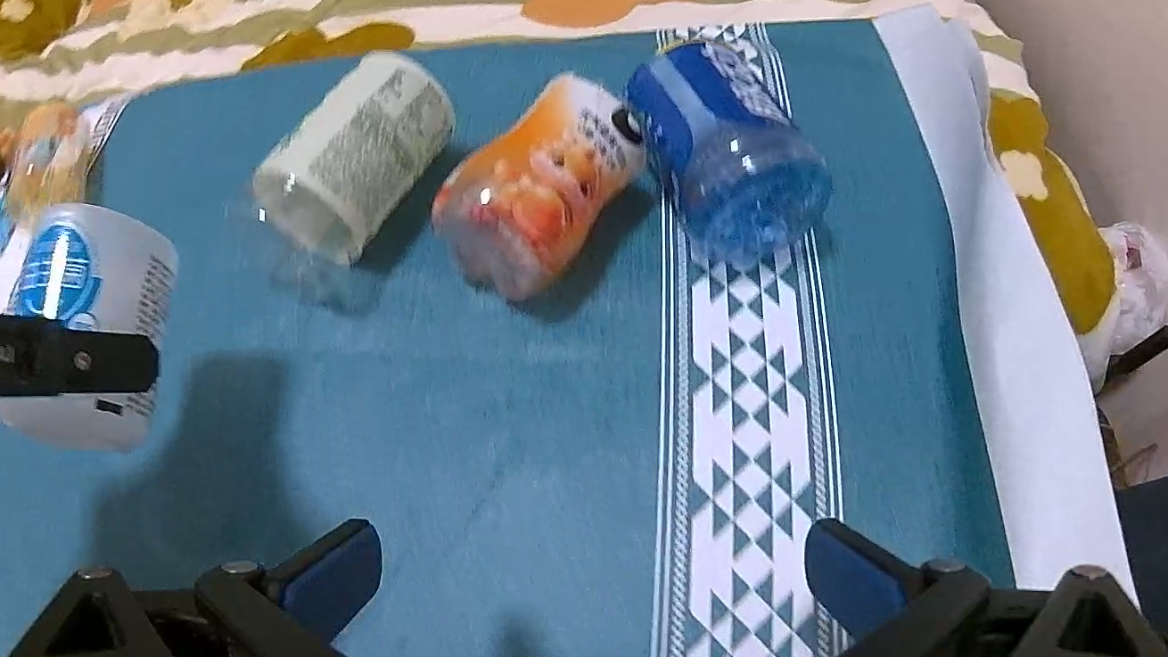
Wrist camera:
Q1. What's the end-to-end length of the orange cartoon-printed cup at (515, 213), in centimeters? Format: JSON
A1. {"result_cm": 9.3}

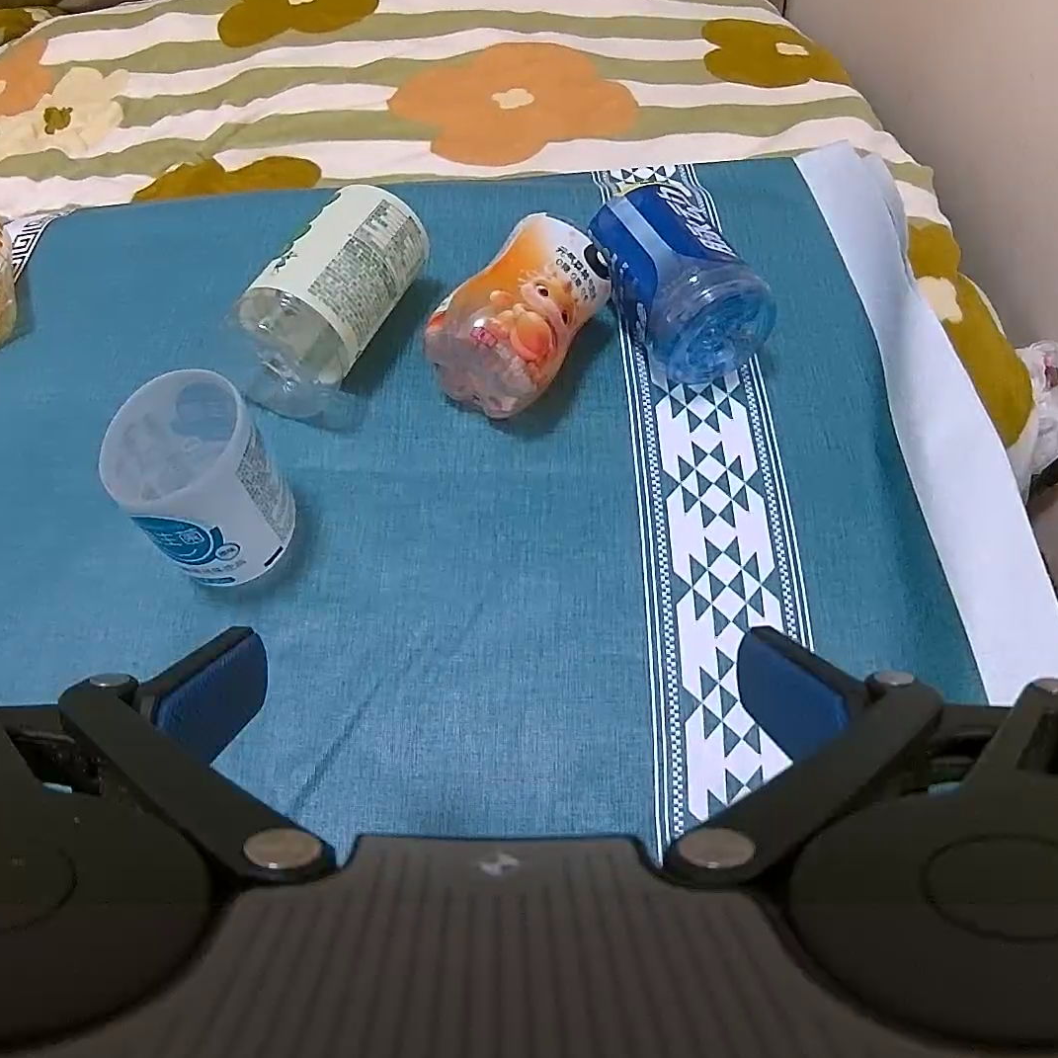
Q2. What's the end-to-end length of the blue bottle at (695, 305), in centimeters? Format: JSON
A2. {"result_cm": 10.1}

